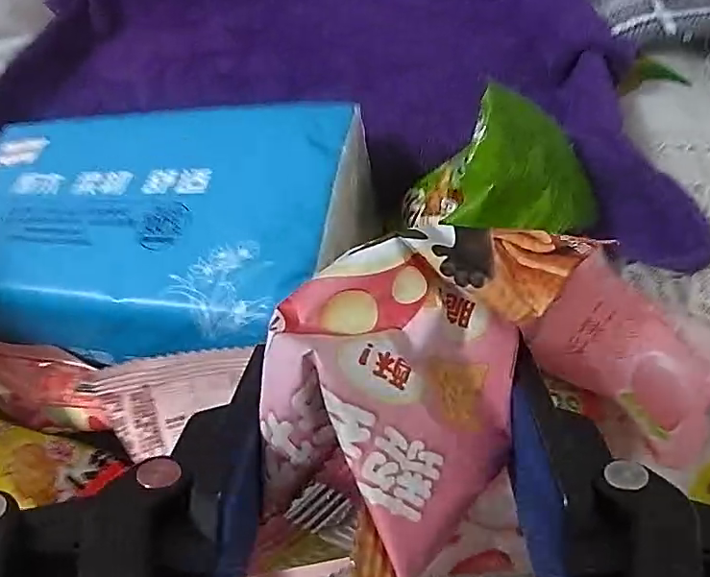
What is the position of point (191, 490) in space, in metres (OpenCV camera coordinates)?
(-0.023, 0.029, 0.078)

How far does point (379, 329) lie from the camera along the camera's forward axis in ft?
0.33

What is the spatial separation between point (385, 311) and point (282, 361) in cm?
1.9

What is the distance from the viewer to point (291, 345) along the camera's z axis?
0.10 m

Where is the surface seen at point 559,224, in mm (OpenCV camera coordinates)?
(62, -19, 172)

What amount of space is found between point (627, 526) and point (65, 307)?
0.15 m

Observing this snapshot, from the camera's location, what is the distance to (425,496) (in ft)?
0.29

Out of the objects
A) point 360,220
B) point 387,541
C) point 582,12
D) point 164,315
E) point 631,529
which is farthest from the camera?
point 582,12

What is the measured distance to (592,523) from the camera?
0.07 meters

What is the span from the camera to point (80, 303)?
15.4cm

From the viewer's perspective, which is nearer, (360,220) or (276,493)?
(276,493)

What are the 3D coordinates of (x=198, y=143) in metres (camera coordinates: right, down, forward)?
(-0.050, -0.045, 0.179)

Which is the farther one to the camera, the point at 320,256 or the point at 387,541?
the point at 320,256

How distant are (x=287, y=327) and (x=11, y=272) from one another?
114mm

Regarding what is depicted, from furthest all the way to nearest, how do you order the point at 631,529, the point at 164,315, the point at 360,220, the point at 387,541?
the point at 360,220, the point at 164,315, the point at 387,541, the point at 631,529

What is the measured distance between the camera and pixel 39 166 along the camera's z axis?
18.6 centimetres

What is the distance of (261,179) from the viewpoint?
165mm

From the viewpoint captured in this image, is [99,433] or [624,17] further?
[624,17]

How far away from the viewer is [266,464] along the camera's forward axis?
9.4 cm

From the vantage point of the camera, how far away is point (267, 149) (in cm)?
17.2

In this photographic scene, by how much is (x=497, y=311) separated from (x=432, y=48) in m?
0.23

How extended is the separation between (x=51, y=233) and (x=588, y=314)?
16.3 cm
